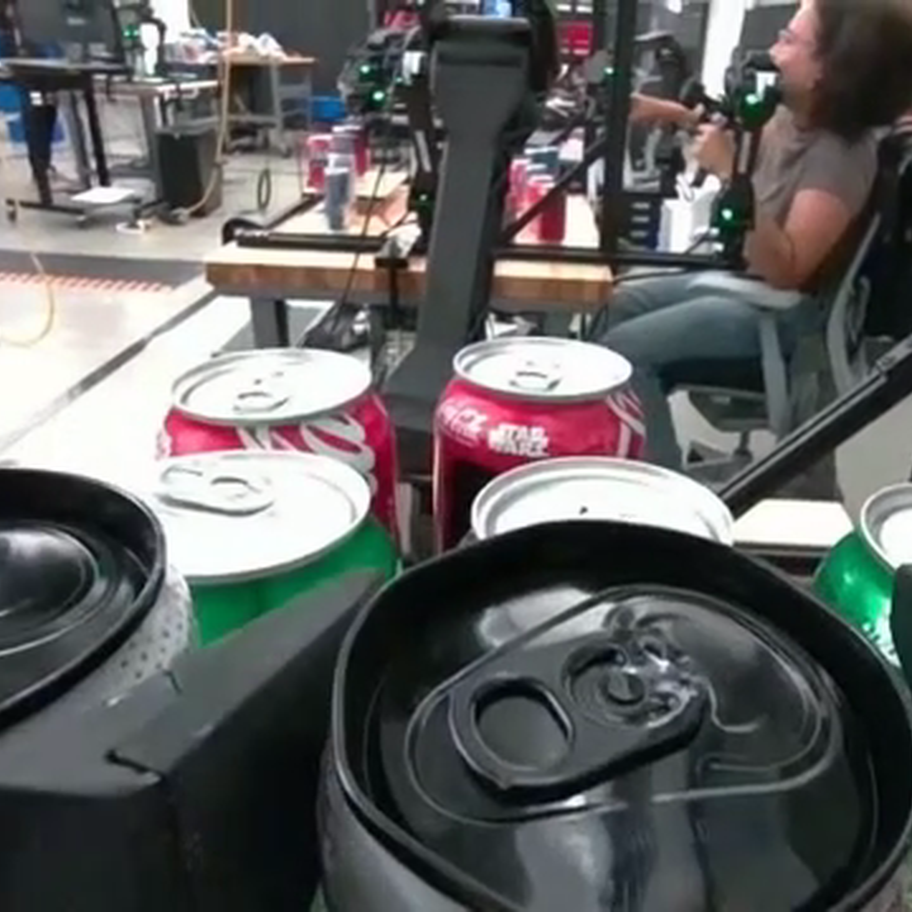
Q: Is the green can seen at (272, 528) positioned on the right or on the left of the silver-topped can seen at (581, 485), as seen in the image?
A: Left
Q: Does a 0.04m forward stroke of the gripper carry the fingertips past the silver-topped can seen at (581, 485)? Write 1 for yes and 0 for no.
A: 0
